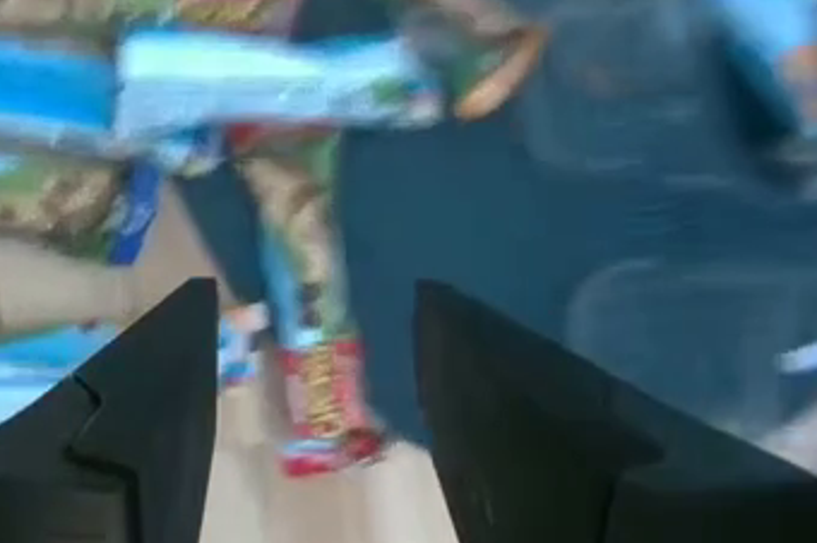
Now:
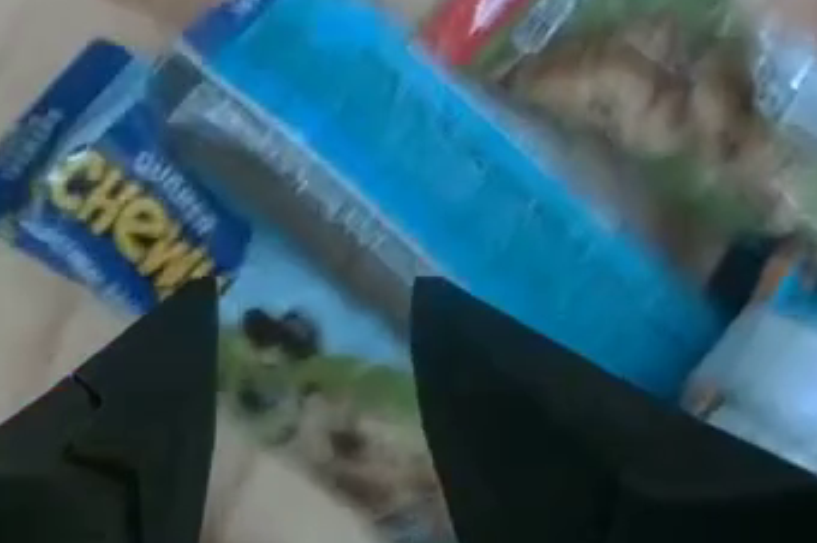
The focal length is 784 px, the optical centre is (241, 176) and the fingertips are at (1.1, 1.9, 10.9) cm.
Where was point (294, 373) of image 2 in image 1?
out of view
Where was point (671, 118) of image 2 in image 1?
[46, 1]
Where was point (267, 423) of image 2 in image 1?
out of view
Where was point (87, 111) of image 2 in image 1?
out of view
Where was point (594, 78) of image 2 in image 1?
[7, 4]
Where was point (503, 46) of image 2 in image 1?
out of view
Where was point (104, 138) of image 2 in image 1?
out of view
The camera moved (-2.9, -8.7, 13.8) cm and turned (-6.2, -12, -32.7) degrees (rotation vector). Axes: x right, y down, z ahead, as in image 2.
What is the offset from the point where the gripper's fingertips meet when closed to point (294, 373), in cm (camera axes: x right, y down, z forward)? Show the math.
In image 1: out of view, so can't triangulate
Depth: about 12.7 cm
Right of the camera = (x - centre x) * depth / focal length = (294 - 241) * 12.7 / 784 = 0.9 cm
Down from the camera = (y - centre y) * depth / focal length = (373 - 176) * 12.7 / 784 = 3.2 cm
Offset = (right, down, depth) - fingertips = (0.9, 3.2, 12.7) - (1.1, 1.9, 10.9) = (-0.2, 1.3, 1.8) cm
Between the fingers? no
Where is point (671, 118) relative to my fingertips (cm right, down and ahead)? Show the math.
In image 1: (46, 1)
Lens distortion: small
Without the rotation = (46, 1) rotated by (6.2, 12, 32.7) degrees = (352, -117)
Shift in x = 352 - 671 = -319 px
Pixels from centre = 352 - 241 = 111 px
Depth = (focal length * move right - pixels from centre * move ahead) / shift = (784 * (-2.9) - 111 * 13.8) / (-319) = (-2273.6 - 1531.8) / (-319) = -3805.4 / (-319) = 11.9 cm
Right of the camera = (x - centre x) * depth / focal length = (671 - 241) * 11.9 / 784 = 6.5 cm
Down from the camera = (y - centre y) * depth / focal length = (118 - 176) * 11.9 / 784 = -0.9 cm
Offset = (right, down, depth) - fingertips = (6.5, -0.9, 11.9) - (1.1, 1.9, 10.9) = (5.4, -2.8, 1.0) cm
Between the fingers? no
